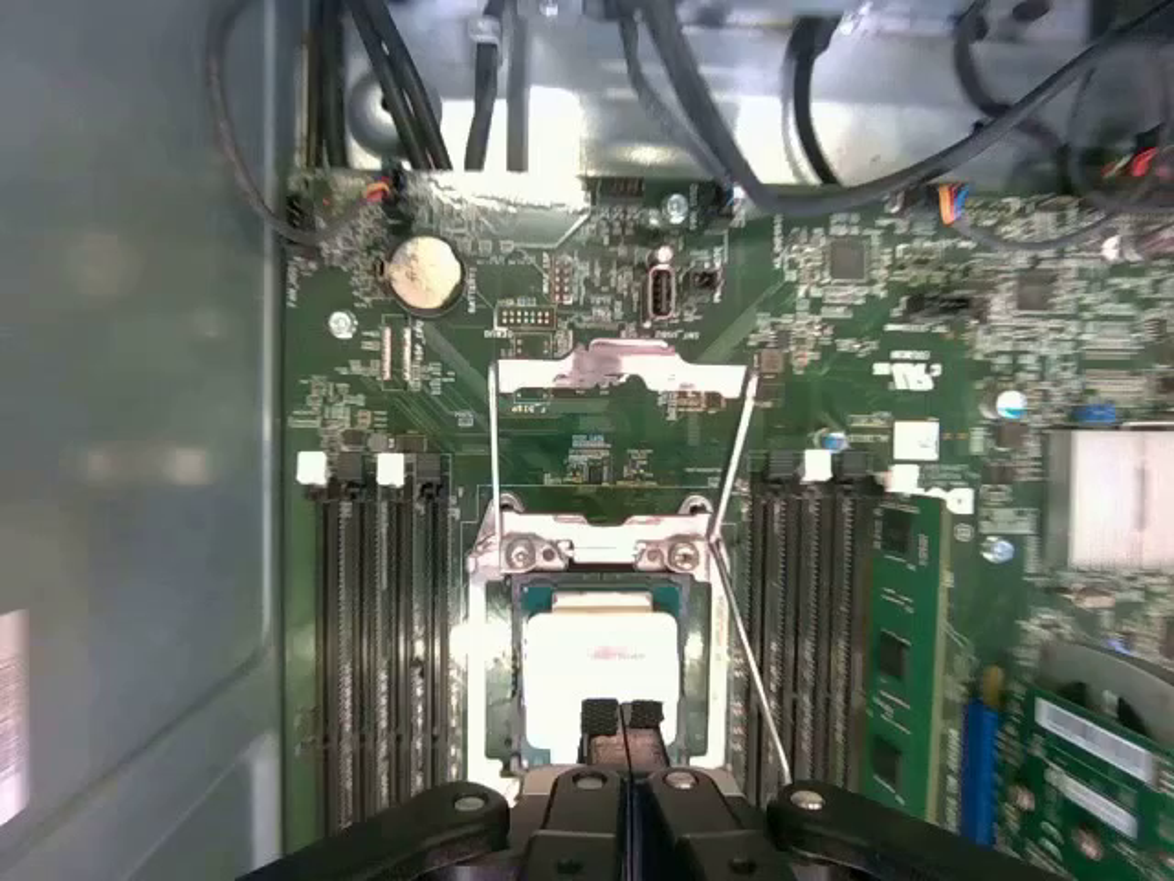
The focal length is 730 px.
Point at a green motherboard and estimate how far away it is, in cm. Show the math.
Pixel: (573, 340)
Edge pixels: (285, 507), (1152, 539)
Size in the image = √((1152 − 285)² + (539 − 507)²) = 868 px
Actual size ≈ 25.3 cm
Depth = focal length × actual size ÷ size in the image = 730 × 25.3 ÷ 868 = 21.3 cm
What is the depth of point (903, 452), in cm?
21.6
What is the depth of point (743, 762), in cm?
21.5
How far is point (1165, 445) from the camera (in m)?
0.214
